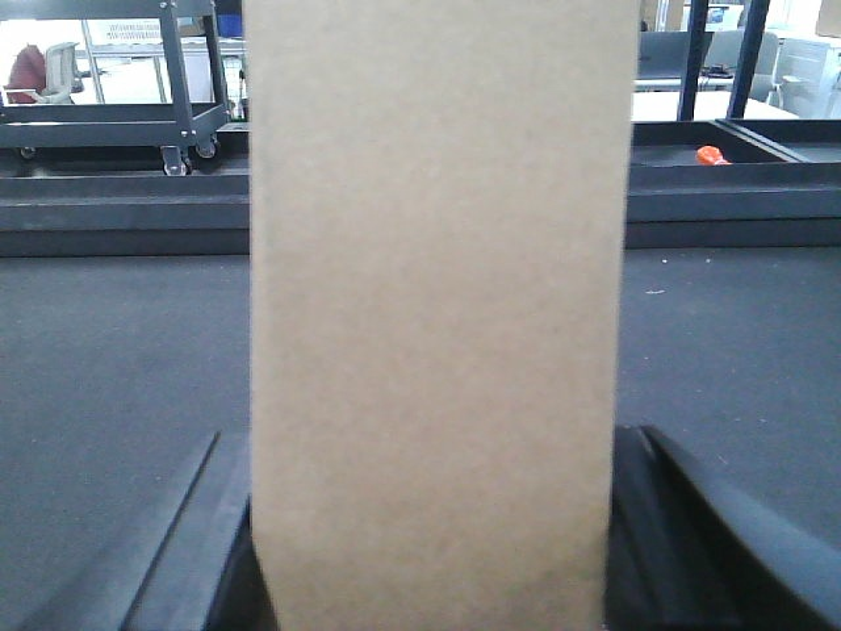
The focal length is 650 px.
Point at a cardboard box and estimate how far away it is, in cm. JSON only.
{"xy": [434, 263], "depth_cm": 8.4}
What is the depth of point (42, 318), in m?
0.783
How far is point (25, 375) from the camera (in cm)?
67.3
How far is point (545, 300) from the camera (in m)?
0.084
